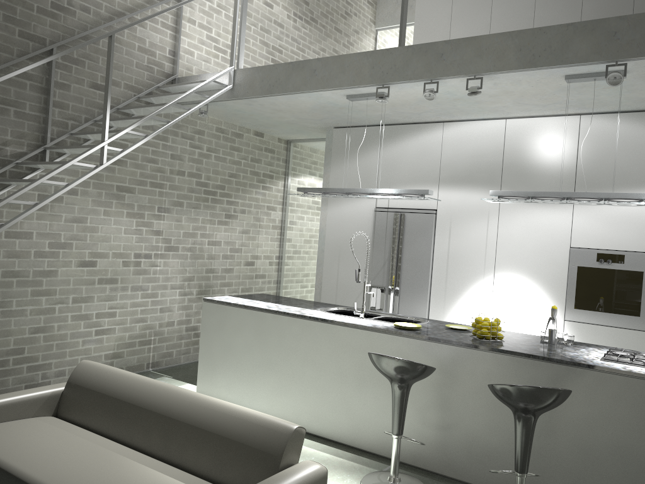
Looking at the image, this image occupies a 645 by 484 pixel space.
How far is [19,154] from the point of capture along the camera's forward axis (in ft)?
16.1

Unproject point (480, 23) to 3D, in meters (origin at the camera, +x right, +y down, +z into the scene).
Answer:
(2.29, -3.16, 8.06)

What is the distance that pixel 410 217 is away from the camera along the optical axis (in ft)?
20.4

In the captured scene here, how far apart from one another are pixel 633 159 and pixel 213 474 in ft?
14.7

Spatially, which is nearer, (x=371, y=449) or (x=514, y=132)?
(x=371, y=449)

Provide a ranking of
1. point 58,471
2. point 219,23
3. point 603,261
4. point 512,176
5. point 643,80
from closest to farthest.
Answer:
point 58,471 → point 643,80 → point 603,261 → point 512,176 → point 219,23

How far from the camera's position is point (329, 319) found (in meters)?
4.56

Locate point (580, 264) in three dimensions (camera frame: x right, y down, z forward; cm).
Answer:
(243, 21, 527)

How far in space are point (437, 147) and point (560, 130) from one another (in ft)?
4.14

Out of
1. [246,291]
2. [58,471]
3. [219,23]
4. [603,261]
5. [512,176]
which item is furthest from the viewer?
[246,291]

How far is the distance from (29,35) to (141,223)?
206 cm

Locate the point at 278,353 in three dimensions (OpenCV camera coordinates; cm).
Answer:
(-38, 96, 484)

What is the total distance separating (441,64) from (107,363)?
437cm

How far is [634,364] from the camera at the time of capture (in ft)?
11.6

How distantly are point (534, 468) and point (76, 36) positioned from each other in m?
5.24

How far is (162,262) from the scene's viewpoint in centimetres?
632

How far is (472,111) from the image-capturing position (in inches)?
219

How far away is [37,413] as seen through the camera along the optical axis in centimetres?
351

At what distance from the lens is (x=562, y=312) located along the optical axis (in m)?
5.35

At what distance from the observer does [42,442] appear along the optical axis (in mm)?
3054

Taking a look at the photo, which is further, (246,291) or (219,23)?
(246,291)

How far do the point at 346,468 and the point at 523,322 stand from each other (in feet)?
8.26
